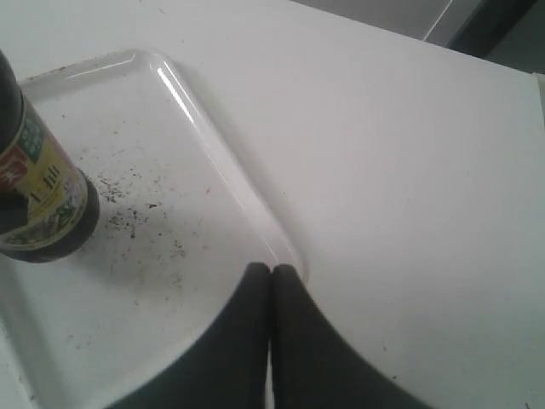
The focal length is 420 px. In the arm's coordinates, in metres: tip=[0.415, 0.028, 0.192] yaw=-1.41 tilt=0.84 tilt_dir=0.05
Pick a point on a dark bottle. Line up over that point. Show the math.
Dark bottle: pixel (49, 208)
Going straight down, the gripper lands at: (228, 358)
Error right in the image ≈ -0.097 m
Error up in the image ≈ 0.057 m
Image right, in the arm's axes = (cos(yaw), sin(yaw)) = (cos(-1.41), sin(-1.41)) = (0.160, -0.987)
Image up, in the arm's axes = (-sin(yaw), cos(yaw)) = (0.987, 0.160)
Move = error right × image right + error up × image up = -0.097 × (0.160, -0.987) + 0.057 × (0.987, 0.160) = (0.041, 0.105) m
Goal = tip + move = (0.415, 0.028) + (0.041, 0.105) = (0.456, 0.133) m
Length of the move = √(0.041² + 0.105²) = 0.113 m
Lined up before the move (within 0.02 m)? 0.113 ≥ 0.02, so no
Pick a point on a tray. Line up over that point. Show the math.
Tray: pixel (99, 319)
Going straight down, the gripper lands at: (228, 358)
Error right in the image ≈ -0.088 m
Error up in the image ≈ 0.022 m
Image right, in the arm's axes = (cos(yaw), sin(yaw)) = (cos(-1.41), sin(-1.41)) = (0.160, -0.987)
Image up, in the arm's axes = (-sin(yaw), cos(yaw)) = (0.987, 0.160)
Move = error right × image right + error up × image up = -0.088 × (0.160, -0.987) + 0.022 × (0.987, 0.160) = (0.008, 0.090) m
Goal = tip + move = (0.415, 0.028) + (0.008, 0.090) = (0.423, 0.118) m
Length of the move = √(0.008² + 0.090²) = 0.090 m
Lined up before the move (within 0.02 m)? 0.090 ≥ 0.02, so no
